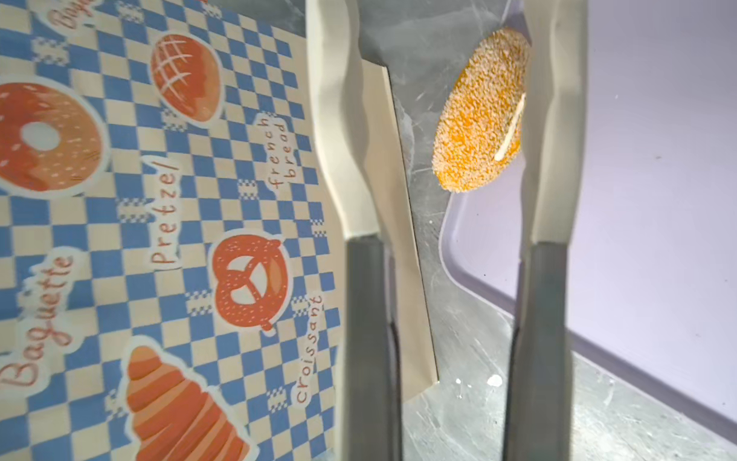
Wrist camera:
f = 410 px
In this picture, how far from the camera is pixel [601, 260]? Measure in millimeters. About 254 mm.
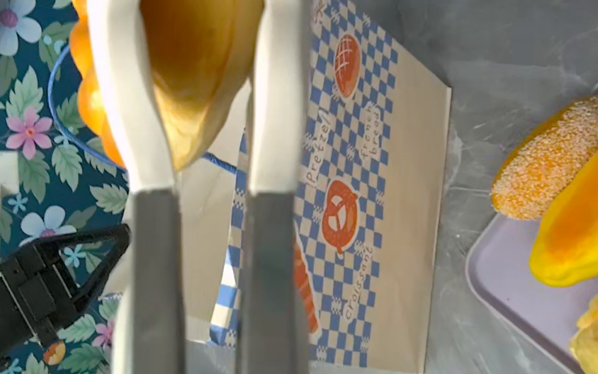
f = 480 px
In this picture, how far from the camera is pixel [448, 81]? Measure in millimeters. About 566 mm.
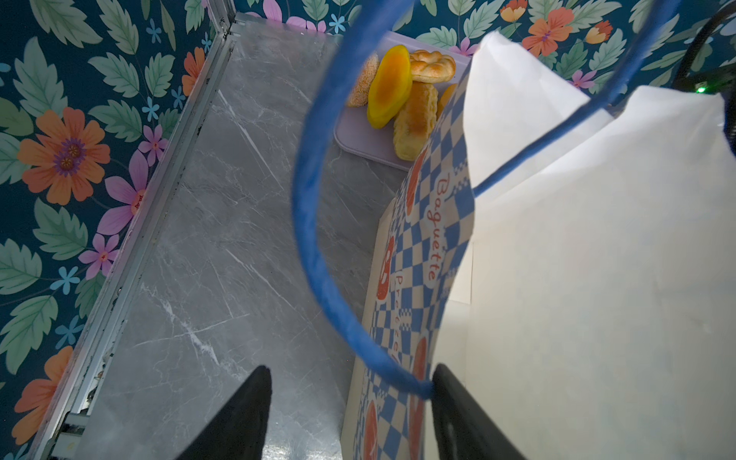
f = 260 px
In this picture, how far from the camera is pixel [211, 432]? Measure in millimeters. About 63 mm.
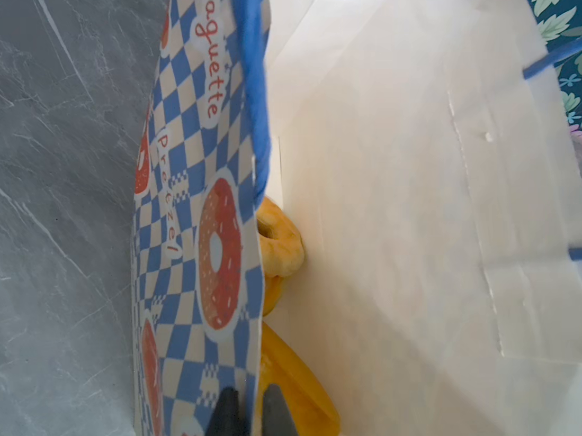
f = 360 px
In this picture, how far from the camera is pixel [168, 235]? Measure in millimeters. About 128 mm.
